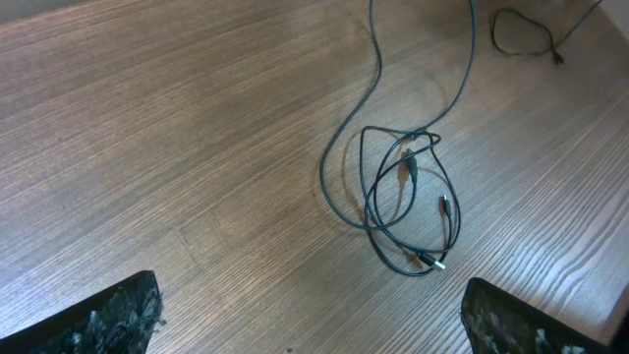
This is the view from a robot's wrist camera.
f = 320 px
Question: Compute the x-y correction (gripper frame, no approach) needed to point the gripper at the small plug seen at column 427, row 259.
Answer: right 5.4 in / down 7.4 in

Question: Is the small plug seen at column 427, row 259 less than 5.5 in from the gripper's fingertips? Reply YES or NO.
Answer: NO

